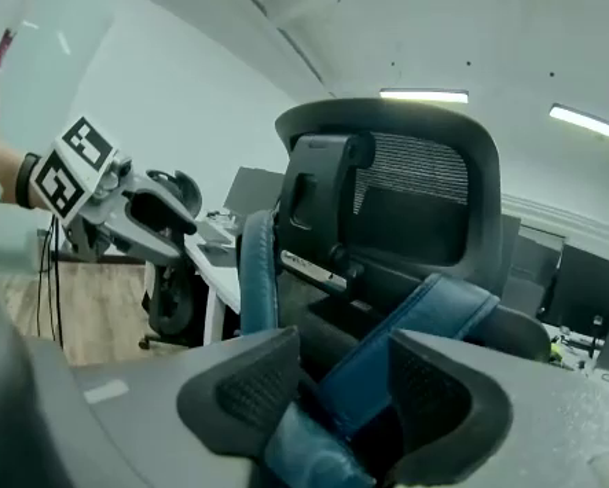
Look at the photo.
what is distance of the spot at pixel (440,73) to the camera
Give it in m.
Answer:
1.796 metres.
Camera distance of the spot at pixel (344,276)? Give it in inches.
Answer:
7.4 inches.
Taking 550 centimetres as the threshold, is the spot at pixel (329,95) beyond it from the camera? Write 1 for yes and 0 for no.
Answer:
0
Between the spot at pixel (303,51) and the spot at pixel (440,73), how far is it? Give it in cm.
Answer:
202.1 centimetres.
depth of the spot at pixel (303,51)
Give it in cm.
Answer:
243.6 centimetres.
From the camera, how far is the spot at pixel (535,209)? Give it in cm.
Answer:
175.1 centimetres.
